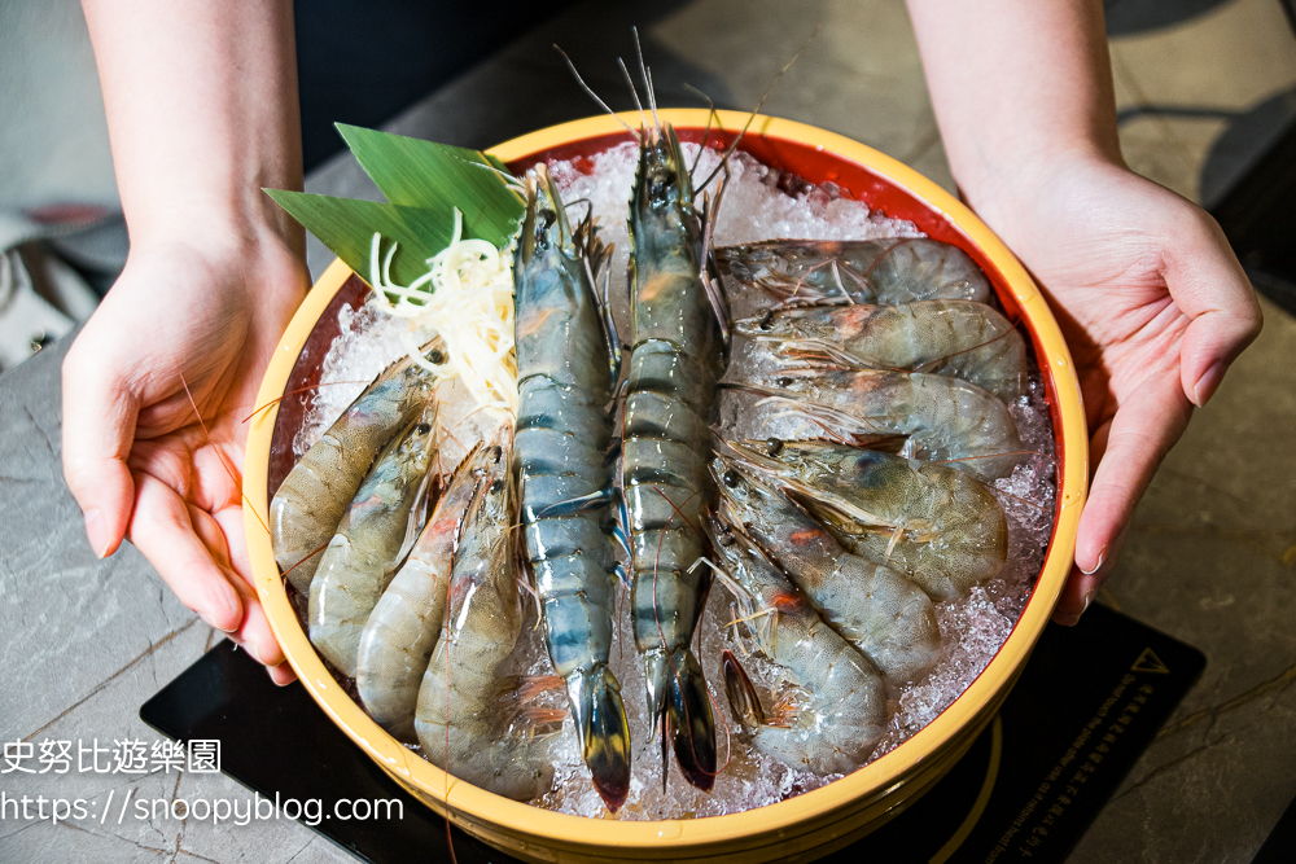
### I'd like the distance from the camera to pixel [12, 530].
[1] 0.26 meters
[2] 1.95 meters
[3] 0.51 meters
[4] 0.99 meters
3

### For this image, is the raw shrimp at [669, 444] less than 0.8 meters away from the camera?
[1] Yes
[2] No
1

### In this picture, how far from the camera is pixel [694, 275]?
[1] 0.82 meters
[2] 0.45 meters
2

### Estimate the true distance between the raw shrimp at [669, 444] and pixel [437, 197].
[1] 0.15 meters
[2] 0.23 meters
1

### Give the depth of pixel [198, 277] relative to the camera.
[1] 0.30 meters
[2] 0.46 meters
2

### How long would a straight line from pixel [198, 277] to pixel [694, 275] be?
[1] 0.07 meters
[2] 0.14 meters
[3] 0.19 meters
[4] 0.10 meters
3

